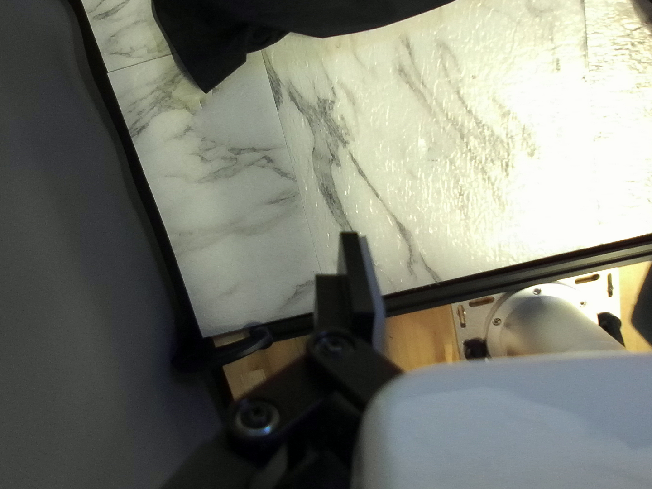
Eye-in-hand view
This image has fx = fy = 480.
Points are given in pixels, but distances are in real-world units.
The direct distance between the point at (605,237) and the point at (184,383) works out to 498 millimeters.
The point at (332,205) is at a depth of 540 millimeters.
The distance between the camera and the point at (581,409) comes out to 75 millimeters.
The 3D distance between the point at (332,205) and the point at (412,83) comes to 147 millimeters.
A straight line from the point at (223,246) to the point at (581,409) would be 500 millimeters long.
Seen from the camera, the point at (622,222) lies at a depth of 555 millimeters.
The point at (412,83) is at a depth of 504 millimeters.
